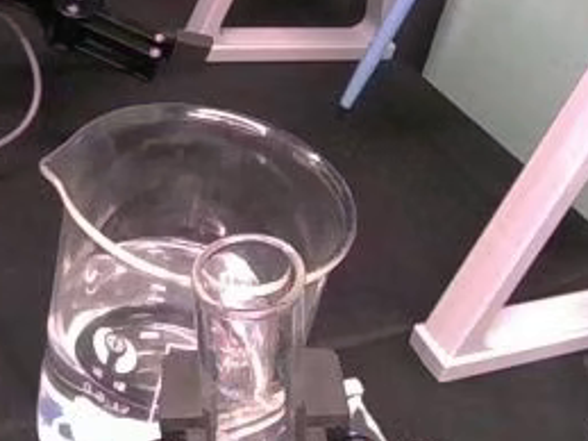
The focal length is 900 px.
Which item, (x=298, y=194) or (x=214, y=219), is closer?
(x=298, y=194)

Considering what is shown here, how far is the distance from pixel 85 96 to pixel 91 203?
0.24 m

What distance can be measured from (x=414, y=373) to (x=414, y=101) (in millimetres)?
253

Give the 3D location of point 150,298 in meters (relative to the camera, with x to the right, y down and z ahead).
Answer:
(-0.040, 0.021, 0.250)

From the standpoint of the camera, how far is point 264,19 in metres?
0.67

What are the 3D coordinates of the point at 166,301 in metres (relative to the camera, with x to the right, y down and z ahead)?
(-0.035, 0.022, 0.248)

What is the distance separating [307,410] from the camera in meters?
0.15

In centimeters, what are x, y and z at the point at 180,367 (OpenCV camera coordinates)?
(-1.9, 2.4, 15.4)

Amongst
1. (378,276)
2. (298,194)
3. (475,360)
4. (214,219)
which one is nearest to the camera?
(298,194)

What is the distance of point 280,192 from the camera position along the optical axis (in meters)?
0.32

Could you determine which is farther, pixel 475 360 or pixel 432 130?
pixel 432 130

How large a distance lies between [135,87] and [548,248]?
10.07 inches

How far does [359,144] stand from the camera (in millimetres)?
564

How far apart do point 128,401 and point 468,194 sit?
1.064ft

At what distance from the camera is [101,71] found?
0.54m

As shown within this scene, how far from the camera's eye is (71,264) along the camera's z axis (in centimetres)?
26.5

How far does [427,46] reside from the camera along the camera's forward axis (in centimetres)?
105.7

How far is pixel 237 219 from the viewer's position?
1.084 feet

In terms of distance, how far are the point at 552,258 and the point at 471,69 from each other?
1.788ft

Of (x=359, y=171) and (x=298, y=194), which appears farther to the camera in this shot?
(x=359, y=171)

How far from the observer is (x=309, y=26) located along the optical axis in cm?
67.4

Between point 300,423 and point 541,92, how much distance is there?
33.42 inches

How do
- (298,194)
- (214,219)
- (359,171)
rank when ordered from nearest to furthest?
(298,194)
(214,219)
(359,171)
